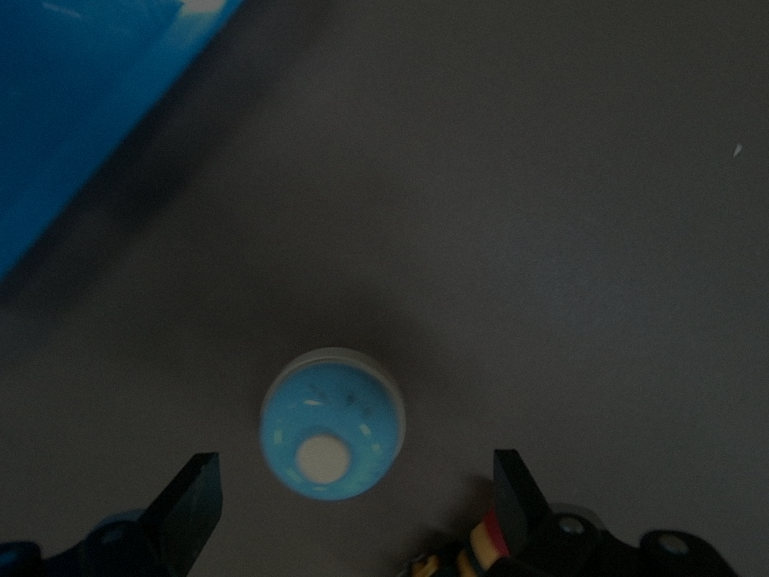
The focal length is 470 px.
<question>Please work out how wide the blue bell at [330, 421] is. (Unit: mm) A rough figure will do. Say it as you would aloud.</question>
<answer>Sixty-two millimetres</answer>
